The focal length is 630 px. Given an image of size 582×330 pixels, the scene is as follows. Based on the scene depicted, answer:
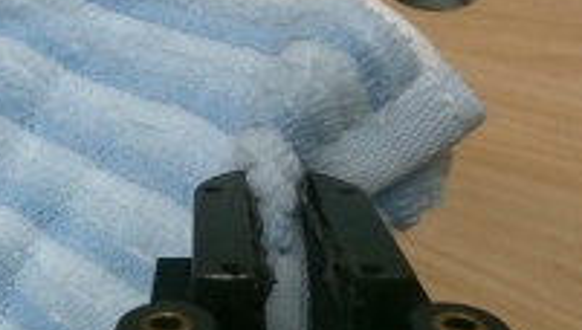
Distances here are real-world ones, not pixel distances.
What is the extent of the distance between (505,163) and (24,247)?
20.2 cm

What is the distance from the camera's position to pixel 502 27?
0.319 m

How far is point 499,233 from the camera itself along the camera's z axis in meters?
0.236

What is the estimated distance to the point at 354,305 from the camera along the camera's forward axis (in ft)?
0.247

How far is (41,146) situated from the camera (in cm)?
12.2

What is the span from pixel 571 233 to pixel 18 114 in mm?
194

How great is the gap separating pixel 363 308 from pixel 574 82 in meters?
0.250

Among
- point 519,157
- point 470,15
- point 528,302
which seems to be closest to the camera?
point 528,302

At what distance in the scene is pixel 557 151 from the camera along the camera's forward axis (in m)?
0.263

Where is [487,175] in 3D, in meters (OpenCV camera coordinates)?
(0.076, 0.004, 0.255)

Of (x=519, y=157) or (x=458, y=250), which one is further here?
(x=519, y=157)

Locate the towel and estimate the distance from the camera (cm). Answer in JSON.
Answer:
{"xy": [41, 143], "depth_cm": 12.2}

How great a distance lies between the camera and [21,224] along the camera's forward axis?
0.356 feet

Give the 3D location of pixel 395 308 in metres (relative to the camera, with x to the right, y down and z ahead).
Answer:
(0.012, 0.017, 0.076)

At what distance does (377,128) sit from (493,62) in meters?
0.208

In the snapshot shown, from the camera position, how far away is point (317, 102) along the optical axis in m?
0.105

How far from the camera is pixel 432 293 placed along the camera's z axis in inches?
8.63
